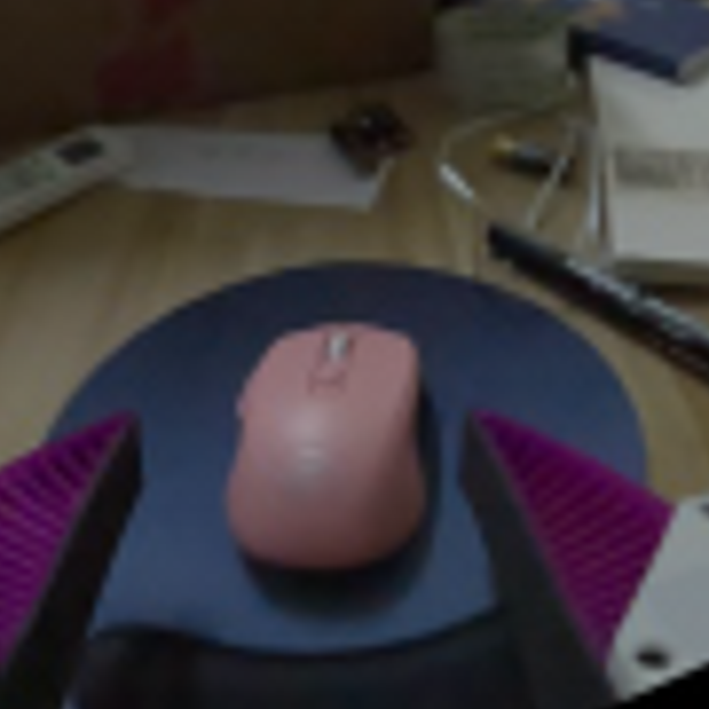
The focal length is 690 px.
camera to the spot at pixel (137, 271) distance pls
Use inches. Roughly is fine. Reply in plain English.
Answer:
Relative to the camera, the spot at pixel (137, 271) sits at a depth of 14 in.
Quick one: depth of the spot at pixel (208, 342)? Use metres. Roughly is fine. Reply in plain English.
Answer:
The camera is separated from the spot at pixel (208, 342) by 0.30 m.
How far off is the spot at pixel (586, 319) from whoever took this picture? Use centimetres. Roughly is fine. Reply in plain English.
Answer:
From the lens, the spot at pixel (586, 319) is about 30 cm away.
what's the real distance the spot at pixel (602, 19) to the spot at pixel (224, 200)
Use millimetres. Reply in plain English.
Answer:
A string stretched from the spot at pixel (602, 19) to the spot at pixel (224, 200) would measure 323 mm.
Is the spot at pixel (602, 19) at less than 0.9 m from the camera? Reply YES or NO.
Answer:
YES
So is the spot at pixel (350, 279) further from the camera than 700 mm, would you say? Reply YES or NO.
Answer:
NO
